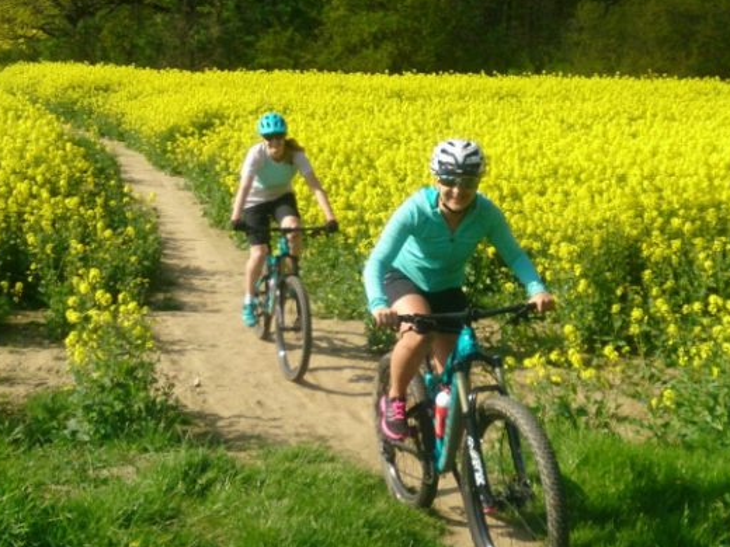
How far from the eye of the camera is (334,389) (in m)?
6.90

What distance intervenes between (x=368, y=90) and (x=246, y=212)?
1706 cm

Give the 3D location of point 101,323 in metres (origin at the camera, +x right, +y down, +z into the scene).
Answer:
(-1.55, 0.29, 5.92)

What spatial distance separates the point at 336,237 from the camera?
9940 mm

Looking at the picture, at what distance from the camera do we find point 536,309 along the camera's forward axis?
13.5ft

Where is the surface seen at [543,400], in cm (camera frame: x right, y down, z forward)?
(107, 76, 595)

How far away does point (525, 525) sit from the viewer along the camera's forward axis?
4.18 metres

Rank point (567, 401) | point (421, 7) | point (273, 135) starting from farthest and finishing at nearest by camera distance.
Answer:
point (421, 7)
point (273, 135)
point (567, 401)

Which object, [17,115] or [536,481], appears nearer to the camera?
[536,481]

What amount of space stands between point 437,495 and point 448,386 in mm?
916

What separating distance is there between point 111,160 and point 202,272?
5.88 m

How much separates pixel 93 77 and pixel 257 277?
908 inches

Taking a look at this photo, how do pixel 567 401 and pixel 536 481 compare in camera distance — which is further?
pixel 567 401

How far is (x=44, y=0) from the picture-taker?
139ft

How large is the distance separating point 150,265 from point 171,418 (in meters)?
4.10

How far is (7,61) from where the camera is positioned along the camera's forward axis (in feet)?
139

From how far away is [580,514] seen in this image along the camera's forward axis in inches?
181

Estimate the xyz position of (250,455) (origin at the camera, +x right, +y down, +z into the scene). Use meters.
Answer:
(-0.62, 0.99, 5.46)

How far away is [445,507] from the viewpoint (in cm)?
495

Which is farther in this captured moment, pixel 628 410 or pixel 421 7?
pixel 421 7

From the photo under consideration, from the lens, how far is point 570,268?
7.87 m

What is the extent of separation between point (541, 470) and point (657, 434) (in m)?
2.10

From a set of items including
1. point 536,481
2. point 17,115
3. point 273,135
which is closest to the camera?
point 536,481
